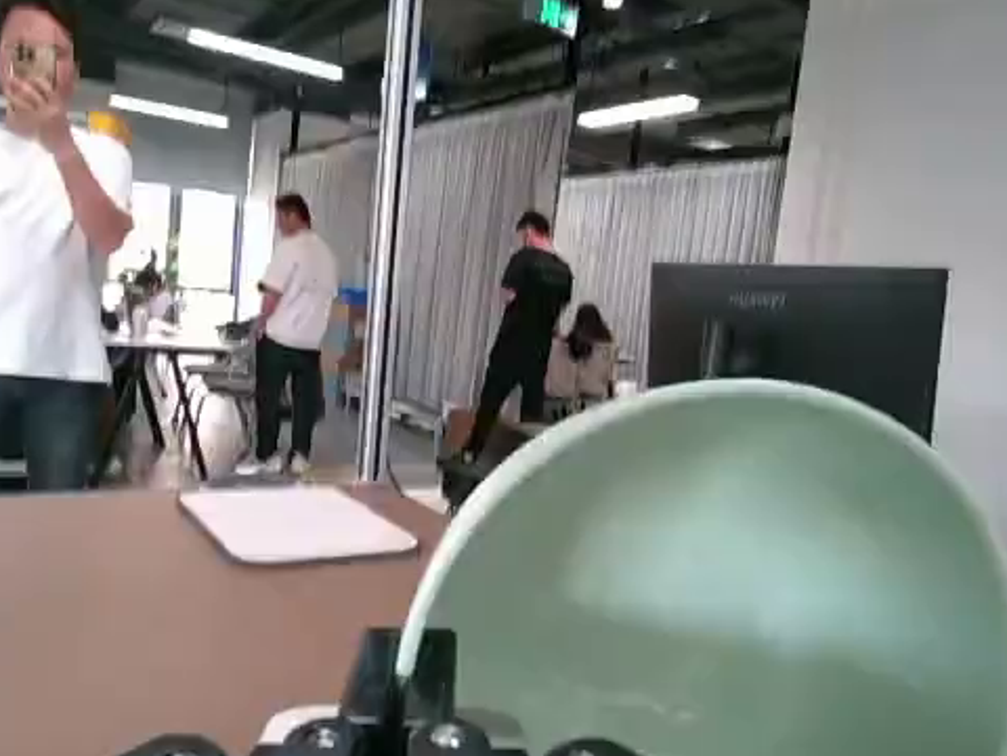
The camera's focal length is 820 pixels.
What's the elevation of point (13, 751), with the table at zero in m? Approx. 0.000 meters.
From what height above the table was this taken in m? Approx. 0.309 meters.
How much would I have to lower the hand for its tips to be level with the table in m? Approx. 0.238 meters.
